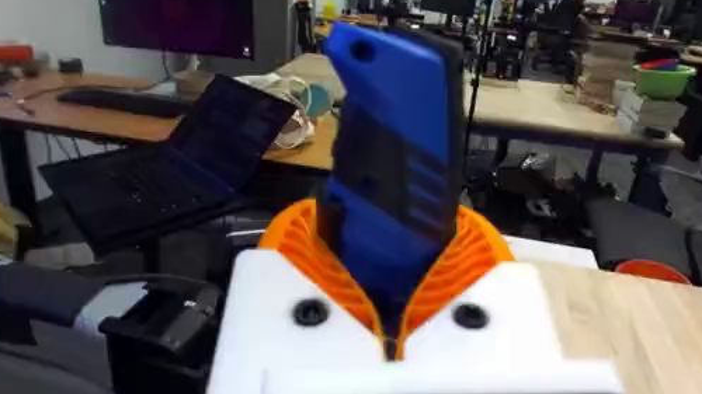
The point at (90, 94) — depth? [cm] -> 175.8 centimetres.
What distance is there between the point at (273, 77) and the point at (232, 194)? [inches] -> 29.1 inches.
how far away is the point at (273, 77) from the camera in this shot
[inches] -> 62.5 inches.
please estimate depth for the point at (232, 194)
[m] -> 0.943 metres.
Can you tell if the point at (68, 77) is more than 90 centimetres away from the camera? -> Yes.
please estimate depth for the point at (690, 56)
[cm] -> 452.9 centimetres.
